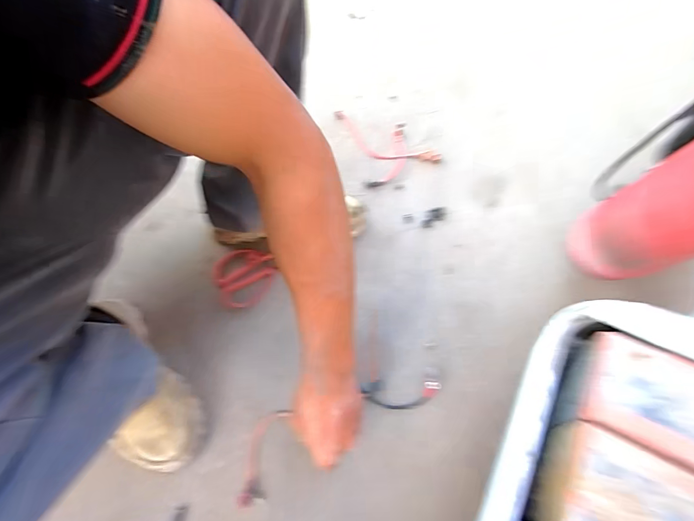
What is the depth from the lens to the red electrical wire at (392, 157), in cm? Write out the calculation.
Edges: (339, 110), (375, 188)
Actual size across the line of sight ≈ 18.0 cm
Size in pixels = √((375 − 339)² + (188 − 110)²) = 86 px
Focal length ≈ 360 px
Distance = focal length × actual size ÷ size in pixels = 360 × 18.0 ÷ 86 = 75.3 cm
